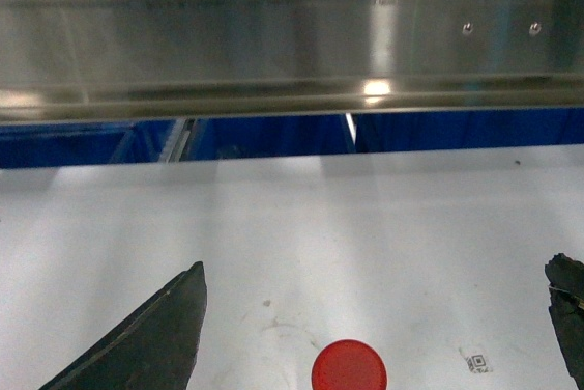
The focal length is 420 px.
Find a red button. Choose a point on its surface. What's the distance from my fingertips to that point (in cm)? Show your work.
Where the fingertips would meet: pixel (372, 287), depth ≈ 10.0 cm
Red button: pixel (349, 380), depth ≈ 20.4 cm
Forward = object depth - fingertip depth = 20.4 - 10.0 = 10.4 cm
Right of the fingertips ≈ -0.2 cm
Down from the fingertips ≈ 6.9 cm
Straight-line distance = sqrt(forward^2 + right^2 + down^2) = sqrt(10.4^2 + (-0.2)^2 + 6.9^2) = 12.5 cm
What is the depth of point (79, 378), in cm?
6.7
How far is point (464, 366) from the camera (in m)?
0.286
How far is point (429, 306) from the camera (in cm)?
31.8
